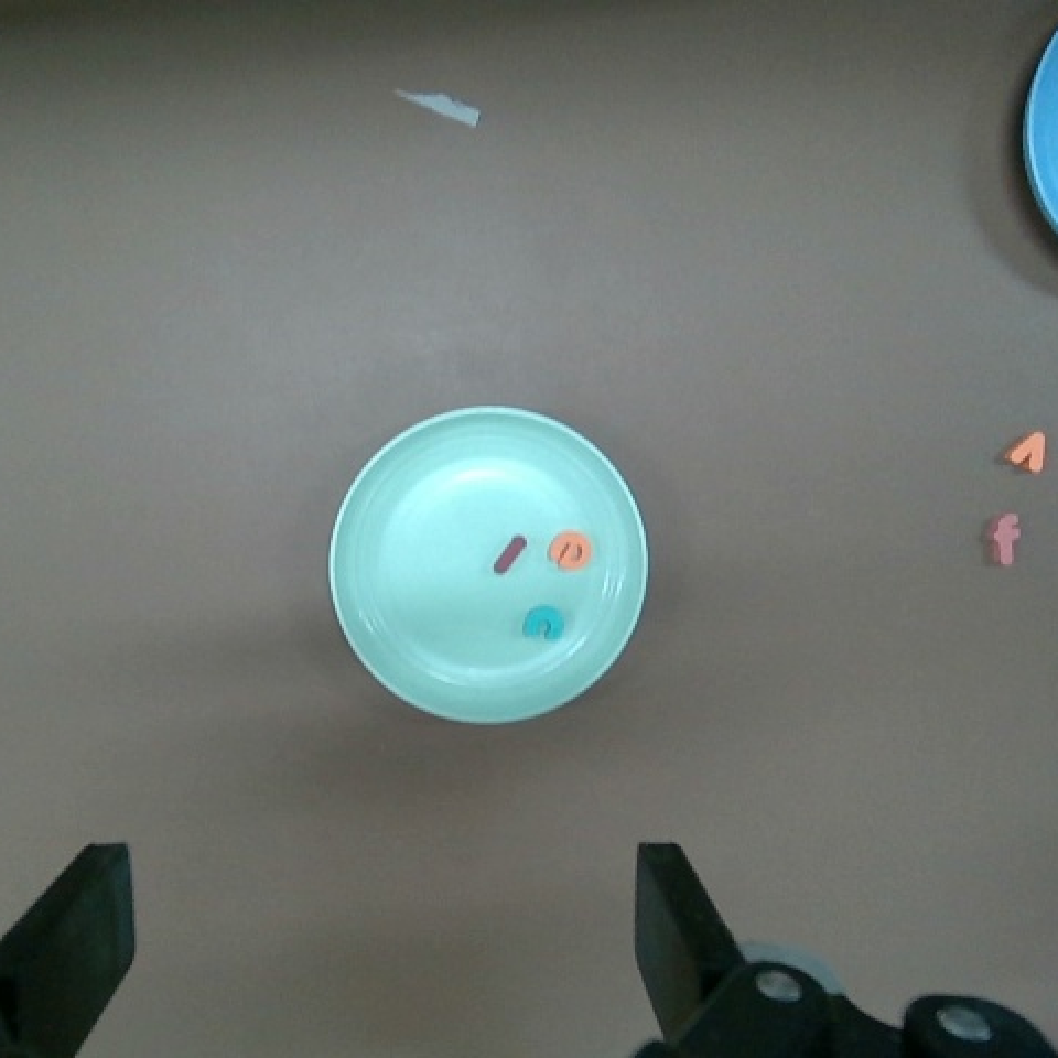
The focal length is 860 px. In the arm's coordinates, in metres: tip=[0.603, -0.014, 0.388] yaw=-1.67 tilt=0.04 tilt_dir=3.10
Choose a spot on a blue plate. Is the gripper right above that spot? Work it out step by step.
Blue plate: pixel (486, 627)
Going straight down, the gripper lands at: (424, 559)
Gap right in the image ≈ 0.040 m
Gap up in the image ≈ -0.045 m
Image right, in the arm's axes = (cos(yaw), sin(yaw)) = (cos(-1.67), sin(-1.67)) = (-0.099, -0.995)
Image up, in the arm's axes = (-sin(yaw), cos(yaw)) = (0.995, -0.099)
Move = gap right * image right + gap up * image up = 0.040 * (-0.099, -0.995) + (-0.045) * (0.995, -0.099) = (-0.049, -0.035) m
Target = tip + move = (0.603, -0.014) + (-0.049, -0.035) = (0.554, -0.049) m
Length of the move = sqrt((-0.049)^2 + (-0.035)^2) = 0.060 m
Lined up (within 0.02 m)? 0.060 >= 0.02, so no
